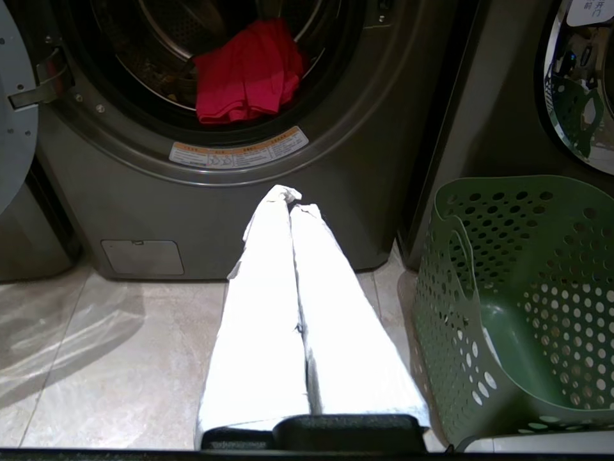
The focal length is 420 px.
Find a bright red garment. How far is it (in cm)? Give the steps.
Position in the image: (247, 70)
Endpoints: (196, 102), (298, 51)
Apparent size = √((298 − 196)² + (102 − 51)²) = 114 px
True size ≈ 20.6 cm
Depth = focal length × true size ÷ apparent size = 420 × 20.6 ÷ 114 = 75.9 cm
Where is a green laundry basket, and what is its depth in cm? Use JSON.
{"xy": [543, 301], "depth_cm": 76.6}
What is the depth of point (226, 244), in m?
0.863
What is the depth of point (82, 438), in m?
0.741
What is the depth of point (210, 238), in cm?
84.7
